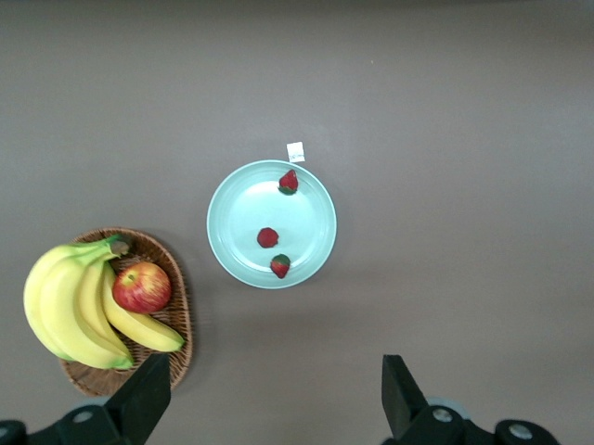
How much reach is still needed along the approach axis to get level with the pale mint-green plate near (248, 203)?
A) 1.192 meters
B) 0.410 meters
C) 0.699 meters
B
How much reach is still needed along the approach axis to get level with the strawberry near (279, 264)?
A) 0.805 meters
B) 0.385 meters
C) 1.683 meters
B
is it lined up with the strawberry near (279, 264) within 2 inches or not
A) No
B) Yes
B
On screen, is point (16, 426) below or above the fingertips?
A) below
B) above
A
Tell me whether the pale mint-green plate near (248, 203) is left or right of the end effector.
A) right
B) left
B
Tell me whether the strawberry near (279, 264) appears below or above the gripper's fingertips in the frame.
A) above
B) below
A
